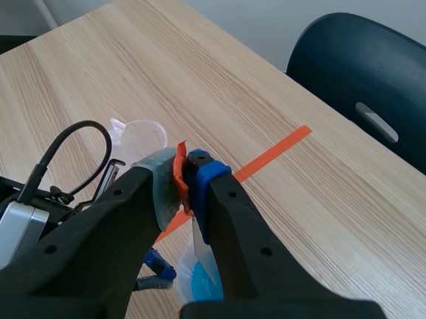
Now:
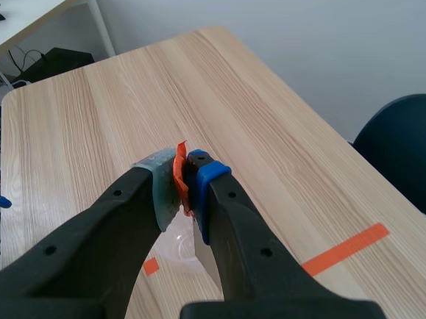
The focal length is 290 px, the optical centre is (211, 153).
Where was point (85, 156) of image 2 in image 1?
[44, 119]
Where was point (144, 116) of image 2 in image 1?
[94, 76]
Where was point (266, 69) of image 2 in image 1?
[201, 17]
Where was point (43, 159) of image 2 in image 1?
[5, 128]
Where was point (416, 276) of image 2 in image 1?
[333, 158]
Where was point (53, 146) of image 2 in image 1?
[12, 116]
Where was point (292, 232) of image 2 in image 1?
[233, 145]
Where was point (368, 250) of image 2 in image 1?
[295, 147]
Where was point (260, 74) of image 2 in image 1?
[195, 22]
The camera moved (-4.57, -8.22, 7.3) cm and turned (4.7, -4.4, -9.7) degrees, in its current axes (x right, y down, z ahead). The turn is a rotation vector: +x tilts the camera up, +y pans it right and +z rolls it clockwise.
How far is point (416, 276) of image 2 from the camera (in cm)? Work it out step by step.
In image 1: (333, 158)
Lens distortion: too large to triangulate
Estimated depth: about 38.1 cm
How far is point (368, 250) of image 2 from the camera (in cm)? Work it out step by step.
In image 1: (295, 147)
Lens distortion: small
Without the rotation = (295, 147) rotated by (-4.7, 4.4, 9.7) degrees = (318, 187)
Shift in y = 187 - 250 = -63 px
Pixels from centre = 187 - 153 = 34 px
Depth = (focal length * move down - pixels from centre * move ahead) / shift = (290 * (-8.22) - 34 * 7.3) / (-63) = (-2383.8 - 248.2) / (-63) = -2632 / (-63) = 41.8 cm
